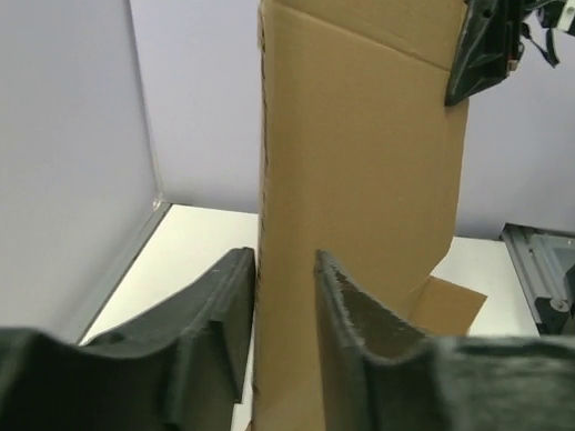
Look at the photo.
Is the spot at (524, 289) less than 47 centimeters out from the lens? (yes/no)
No
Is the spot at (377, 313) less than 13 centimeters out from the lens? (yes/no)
Yes
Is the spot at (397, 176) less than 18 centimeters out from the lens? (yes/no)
No
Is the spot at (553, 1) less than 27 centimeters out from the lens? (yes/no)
No
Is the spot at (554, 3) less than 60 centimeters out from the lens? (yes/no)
Yes
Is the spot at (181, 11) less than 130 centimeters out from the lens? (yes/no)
Yes
